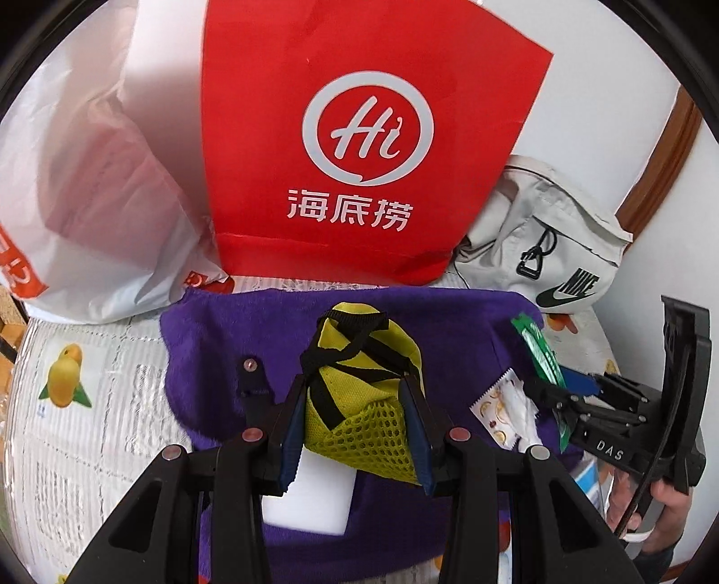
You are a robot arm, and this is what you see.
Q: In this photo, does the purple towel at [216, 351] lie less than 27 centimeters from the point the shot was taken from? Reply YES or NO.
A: YES.
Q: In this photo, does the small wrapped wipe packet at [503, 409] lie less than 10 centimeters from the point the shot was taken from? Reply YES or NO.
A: NO.
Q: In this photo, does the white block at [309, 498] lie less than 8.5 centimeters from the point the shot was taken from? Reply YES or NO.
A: NO.
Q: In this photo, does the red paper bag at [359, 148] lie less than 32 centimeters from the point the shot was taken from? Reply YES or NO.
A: YES.
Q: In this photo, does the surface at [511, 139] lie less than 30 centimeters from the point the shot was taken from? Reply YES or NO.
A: YES.
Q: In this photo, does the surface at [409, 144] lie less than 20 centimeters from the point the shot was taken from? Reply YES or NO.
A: YES.
